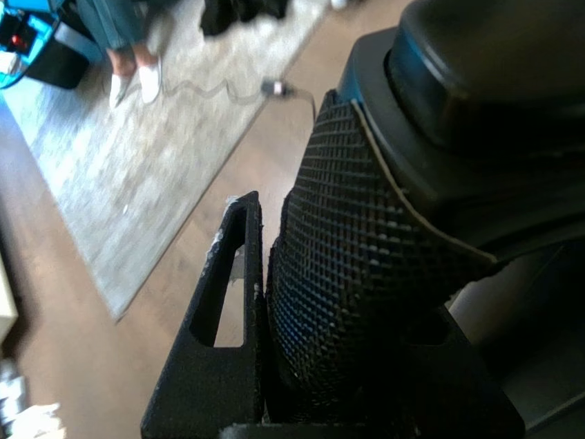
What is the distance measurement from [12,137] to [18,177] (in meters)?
0.387

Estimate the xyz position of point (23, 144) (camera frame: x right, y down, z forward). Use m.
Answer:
(-1.808, -0.506, 2.836)

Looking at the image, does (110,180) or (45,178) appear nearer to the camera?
(110,180)

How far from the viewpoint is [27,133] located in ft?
9.293

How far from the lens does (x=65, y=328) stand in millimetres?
2085

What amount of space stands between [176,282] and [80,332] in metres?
0.673

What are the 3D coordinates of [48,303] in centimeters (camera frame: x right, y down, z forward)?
(-128.9, 44.1, 222.8)

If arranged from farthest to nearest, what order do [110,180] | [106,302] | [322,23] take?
[110,180], [106,302], [322,23]

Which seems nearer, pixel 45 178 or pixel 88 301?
pixel 88 301

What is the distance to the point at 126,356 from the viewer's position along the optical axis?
178.2cm

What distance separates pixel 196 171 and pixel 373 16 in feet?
2.906

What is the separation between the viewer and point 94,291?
79.54 inches

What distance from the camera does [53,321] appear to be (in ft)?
7.090

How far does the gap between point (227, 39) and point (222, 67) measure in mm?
127

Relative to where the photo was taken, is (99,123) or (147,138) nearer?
(147,138)

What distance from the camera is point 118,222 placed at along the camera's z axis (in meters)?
2.052

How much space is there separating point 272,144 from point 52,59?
1.628 metres

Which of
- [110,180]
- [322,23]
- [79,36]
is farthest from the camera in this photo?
[79,36]

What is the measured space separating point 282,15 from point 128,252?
3.912 feet

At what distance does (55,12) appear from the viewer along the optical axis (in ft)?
6.600

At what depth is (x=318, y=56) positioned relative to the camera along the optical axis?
5.290ft

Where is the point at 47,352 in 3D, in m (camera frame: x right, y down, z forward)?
(-1.239, 0.670, 2.129)

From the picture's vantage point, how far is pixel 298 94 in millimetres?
1624
